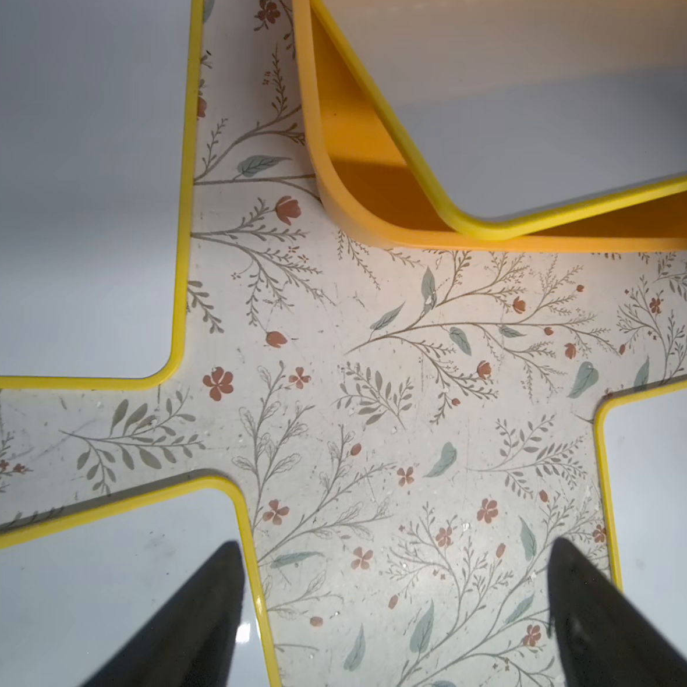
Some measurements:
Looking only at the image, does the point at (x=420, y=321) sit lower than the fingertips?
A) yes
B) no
B) no

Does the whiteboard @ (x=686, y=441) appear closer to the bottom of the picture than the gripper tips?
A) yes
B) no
B) no

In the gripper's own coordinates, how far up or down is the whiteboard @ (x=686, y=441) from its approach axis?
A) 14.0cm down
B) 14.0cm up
A) 14.0cm down

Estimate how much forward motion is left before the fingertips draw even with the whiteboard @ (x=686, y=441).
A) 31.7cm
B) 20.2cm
B) 20.2cm

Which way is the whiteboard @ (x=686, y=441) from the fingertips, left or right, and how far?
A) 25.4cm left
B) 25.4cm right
B) 25.4cm right

